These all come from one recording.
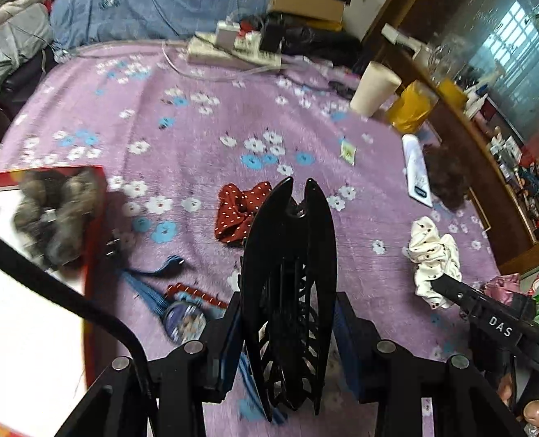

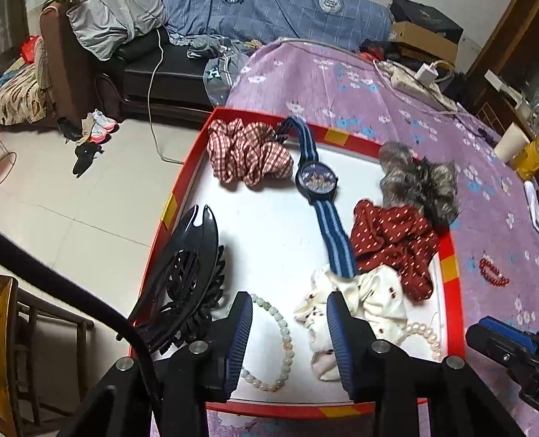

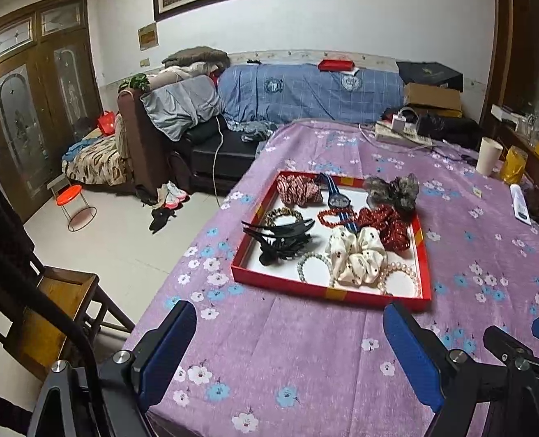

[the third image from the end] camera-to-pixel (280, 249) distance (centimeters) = 10.5
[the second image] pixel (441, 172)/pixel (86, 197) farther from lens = pixel (86, 197)
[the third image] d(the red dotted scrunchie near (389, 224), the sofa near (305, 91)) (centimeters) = 161.8
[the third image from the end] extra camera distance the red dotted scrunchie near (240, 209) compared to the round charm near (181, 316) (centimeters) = 5.5
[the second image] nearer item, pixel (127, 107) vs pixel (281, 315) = pixel (281, 315)
